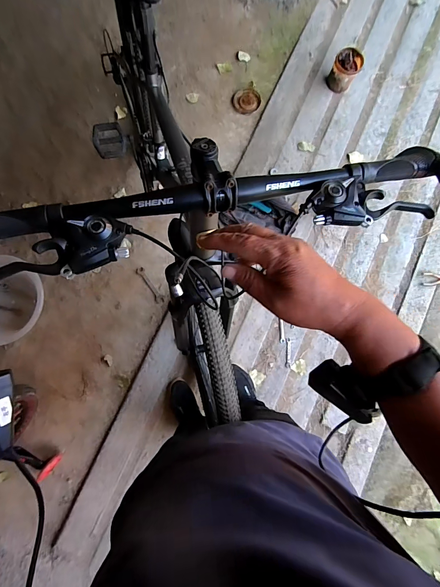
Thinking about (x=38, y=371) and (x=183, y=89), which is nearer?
(x=38, y=371)

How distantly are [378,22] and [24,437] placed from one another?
237.8 cm

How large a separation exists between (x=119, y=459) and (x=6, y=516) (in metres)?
0.467

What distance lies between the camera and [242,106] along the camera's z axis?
139.6 centimetres

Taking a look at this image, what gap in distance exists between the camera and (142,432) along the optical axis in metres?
1.232

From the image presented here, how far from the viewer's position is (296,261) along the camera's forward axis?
0.267 m

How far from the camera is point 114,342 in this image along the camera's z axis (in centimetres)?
127.7

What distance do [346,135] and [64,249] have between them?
1.473 metres

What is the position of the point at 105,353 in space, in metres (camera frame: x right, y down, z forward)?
(-0.466, 0.246, 1.264)

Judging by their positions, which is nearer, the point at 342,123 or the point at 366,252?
the point at 366,252

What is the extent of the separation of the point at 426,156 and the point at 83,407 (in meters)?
1.309

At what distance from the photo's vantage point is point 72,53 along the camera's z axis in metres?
1.346

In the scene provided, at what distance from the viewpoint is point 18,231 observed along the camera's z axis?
329 millimetres

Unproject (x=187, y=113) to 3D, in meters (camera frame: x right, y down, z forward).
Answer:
(-0.142, -0.794, 1.368)

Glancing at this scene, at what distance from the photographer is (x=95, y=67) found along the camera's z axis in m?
1.364

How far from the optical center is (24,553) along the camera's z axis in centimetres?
116.4

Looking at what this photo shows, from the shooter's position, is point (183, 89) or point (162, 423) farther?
point (183, 89)

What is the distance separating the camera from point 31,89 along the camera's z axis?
1369mm

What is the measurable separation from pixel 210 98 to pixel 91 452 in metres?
1.572

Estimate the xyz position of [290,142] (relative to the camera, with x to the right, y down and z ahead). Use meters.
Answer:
(0.312, -0.669, 1.377)

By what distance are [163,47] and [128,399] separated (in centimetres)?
152.5
